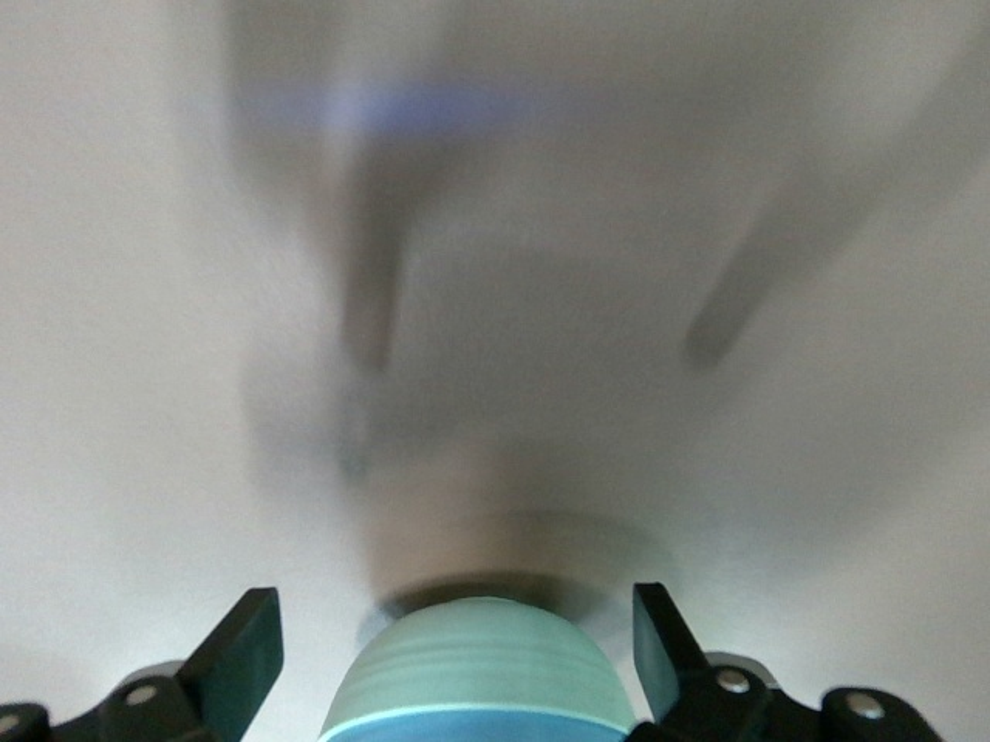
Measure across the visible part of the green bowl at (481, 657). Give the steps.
Physical span ~ 8.6 cm
Edges: (350, 669), (613, 669)
Span in the image = 613 - 350 = 263 px
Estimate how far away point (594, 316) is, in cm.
15.9
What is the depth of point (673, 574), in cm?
24.6
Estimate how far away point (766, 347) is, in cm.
16.6
